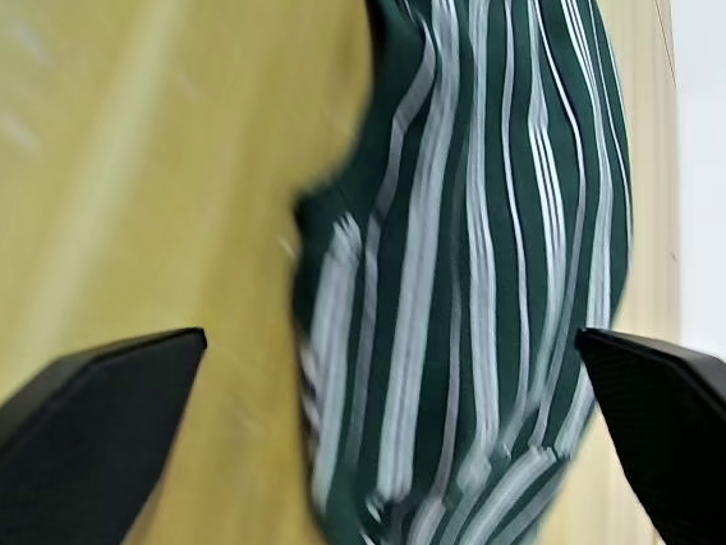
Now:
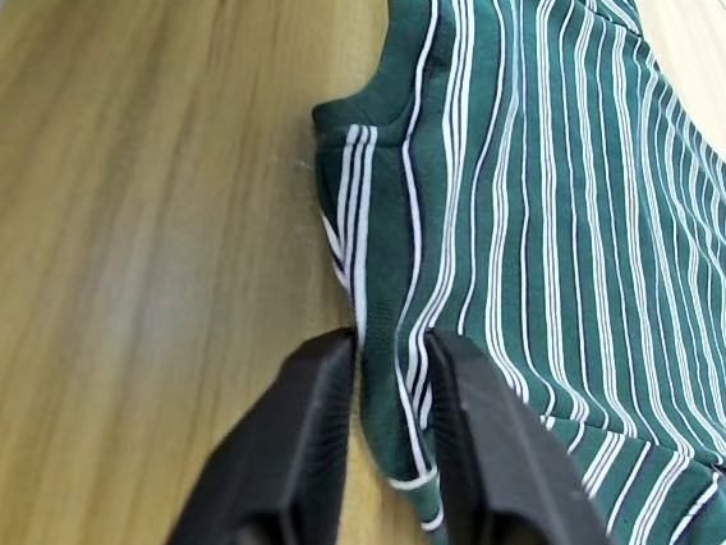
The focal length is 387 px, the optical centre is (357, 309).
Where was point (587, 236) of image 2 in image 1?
[425, 143]
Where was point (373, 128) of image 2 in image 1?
moved
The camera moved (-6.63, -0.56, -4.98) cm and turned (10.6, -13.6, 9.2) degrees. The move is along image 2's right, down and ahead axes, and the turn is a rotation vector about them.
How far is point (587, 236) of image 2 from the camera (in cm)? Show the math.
Same point in image 1: (425, 143)
Lens distortion: small
Without the rotation = (425, 143) rotated by (-10.6, 13.6, -9.2) degrees = (495, 199)
Disparity in x = 495 - 587 = -92 px
Pixels from centre = 495 - 357 = 138 px
Depth = (focal length · move right - pixels from centre · move ahead) / disparity = (387 · (-6.63) - 138 · (-4.98)) / (-92) = (-2565.81 - (-687.24)) / (-92) = -1878.57 / (-92) = 20.4 cm
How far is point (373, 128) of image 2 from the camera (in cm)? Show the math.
Same point in image 1: it moved, so can't triangulate
Depth ≈ 14.0 cm
